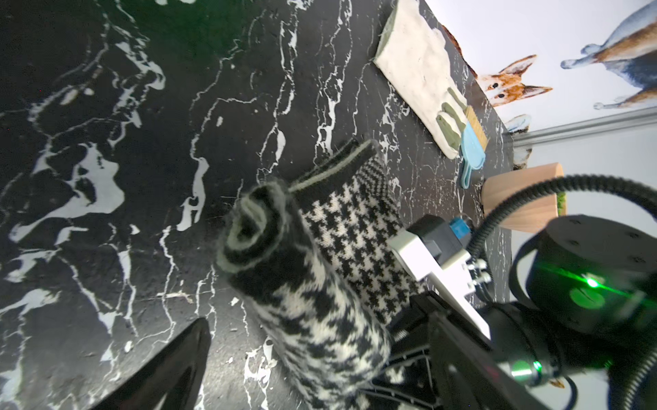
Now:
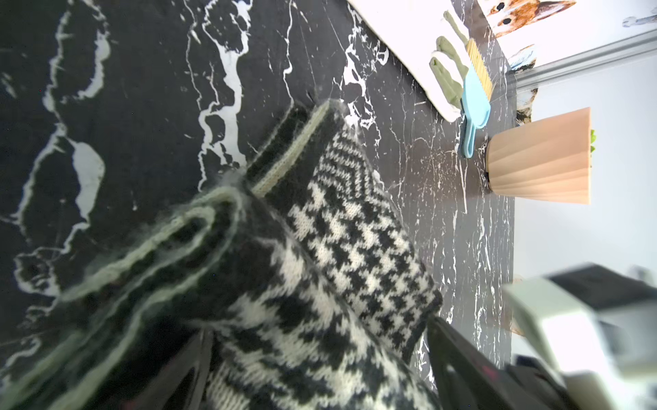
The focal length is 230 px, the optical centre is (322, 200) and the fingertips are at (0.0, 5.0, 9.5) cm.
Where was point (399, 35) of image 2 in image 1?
[416, 100]
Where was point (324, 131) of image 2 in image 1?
[365, 153]
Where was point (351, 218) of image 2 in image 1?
[371, 206]
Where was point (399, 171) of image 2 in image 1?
[412, 183]
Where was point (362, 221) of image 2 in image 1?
[378, 211]
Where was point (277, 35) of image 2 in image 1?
[351, 95]
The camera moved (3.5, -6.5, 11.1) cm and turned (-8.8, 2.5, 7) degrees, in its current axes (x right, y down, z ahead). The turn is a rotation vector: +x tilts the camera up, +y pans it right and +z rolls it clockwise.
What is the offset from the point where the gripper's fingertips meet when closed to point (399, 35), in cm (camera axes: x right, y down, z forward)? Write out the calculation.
Match in image 1: (416, 100)
Lens distortion: small
With the camera's turn undone = (416, 100) rotated by (8.8, -2.5, -7) degrees = (396, 45)
Parallax in y = 45 − 35 = 10 px
Pixels from centre = 45 − 200 = -155 px
Depth = (focal length × move down − pixels from centre × move ahead) / parallax = (230 × (-6.5) − (-155) × 11.1) / 10 = (-1495 − (-1720.5)) / 10 = 225.5 / 10 = 22.6 cm
Right of the camera ≈ 7.6 cm
Down from the camera ≈ -15.3 cm
From the fingertips = (right, down, depth) − fingertips = (7.6, -15.3, 22.6) − (0.0, 5.0, 9.5) = (7.6, -20.3, 13.1) cm
Is that point where the fingertips would close? no
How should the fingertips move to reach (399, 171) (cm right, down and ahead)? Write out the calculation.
Match in image 1: (412, 183)
Lens distortion: small
With the camera's turn undone = (412, 183) rotated by (8.8, -2.5, -7) degrees = (398, 137)
Parallax in y = 137 − 171 = -34 px
Pixels from centre = 137 − 200 = -63 px
Depth = (focal length × move down − pixels from centre × move ahead) / parallax = (230 × (-6.5) − (-63) × 11.1) / (-34) = (-1495 − (-699.3)) / (-34) = -795.7 / (-34) = 23.4 cm
Right of the camera ≈ 7.9 cm
Down from the camera ≈ -2.8 cm
From the fingertips = (right, down, depth) − fingertips = (7.9, -2.8, 23.4) − (0.0, 5.0, 9.5) = (7.9, -7.8, 13.9) cm
Is that point where the fingertips would close? no
